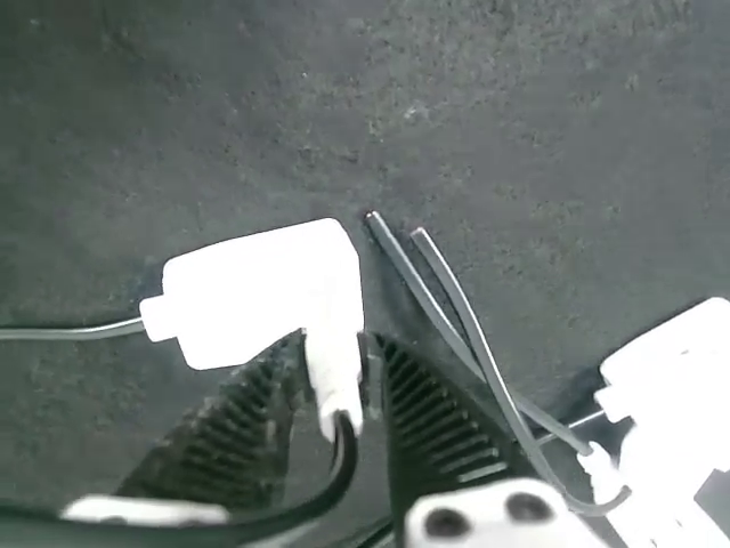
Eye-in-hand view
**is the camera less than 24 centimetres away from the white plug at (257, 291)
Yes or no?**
yes

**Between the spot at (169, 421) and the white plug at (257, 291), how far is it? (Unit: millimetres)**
Roughly 50 millimetres in a straight line.

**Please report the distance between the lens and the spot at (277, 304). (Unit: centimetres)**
About 13.0 centimetres from the camera.

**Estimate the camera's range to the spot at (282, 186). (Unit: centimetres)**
Maybe 12.1 centimetres.

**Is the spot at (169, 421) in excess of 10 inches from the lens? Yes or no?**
no

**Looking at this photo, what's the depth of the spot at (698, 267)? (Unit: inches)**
Roughly 6.1 inches from the viewpoint.

